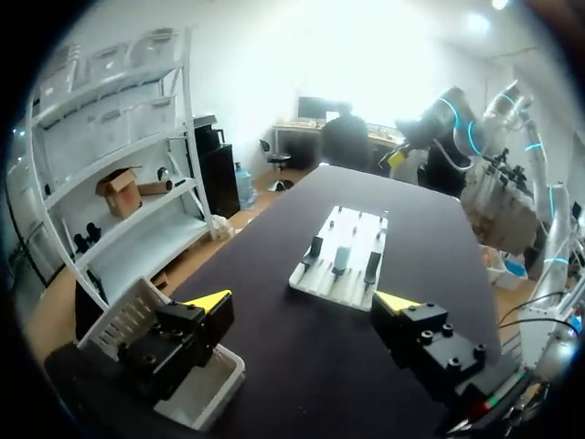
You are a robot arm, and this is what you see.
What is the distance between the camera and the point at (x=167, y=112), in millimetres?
Maybe 841 mm.

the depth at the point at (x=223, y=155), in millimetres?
I'd say 1532 mm.

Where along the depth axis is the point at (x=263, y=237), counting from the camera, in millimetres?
Maybe 455 mm.

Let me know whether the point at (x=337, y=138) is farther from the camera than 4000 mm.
Nope.

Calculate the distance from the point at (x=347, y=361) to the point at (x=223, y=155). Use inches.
Around 67.5 in, point to point.

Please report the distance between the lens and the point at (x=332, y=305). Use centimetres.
The depth is 30.5 cm.

